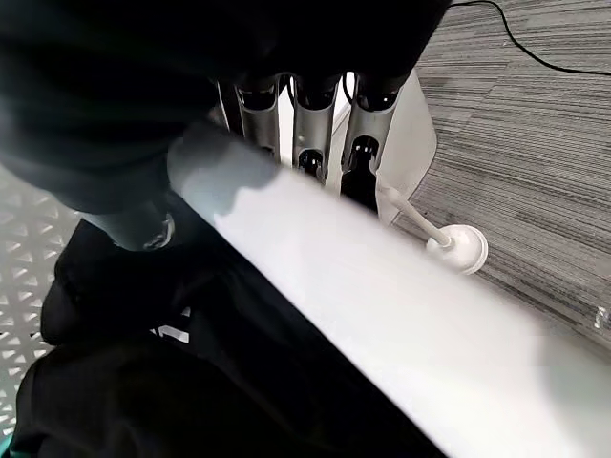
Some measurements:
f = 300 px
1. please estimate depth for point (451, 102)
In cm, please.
92.2cm
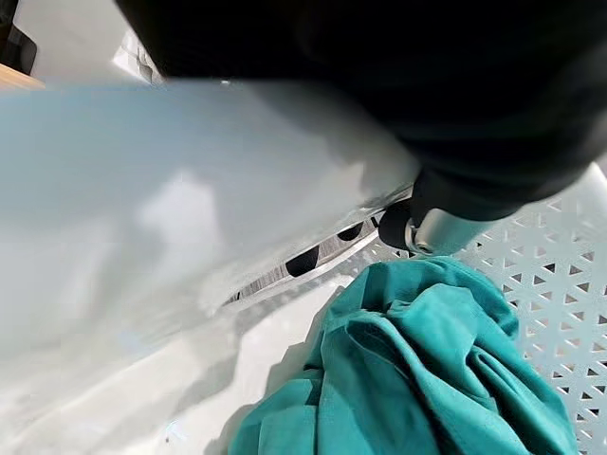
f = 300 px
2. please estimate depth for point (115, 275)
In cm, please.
5.4cm
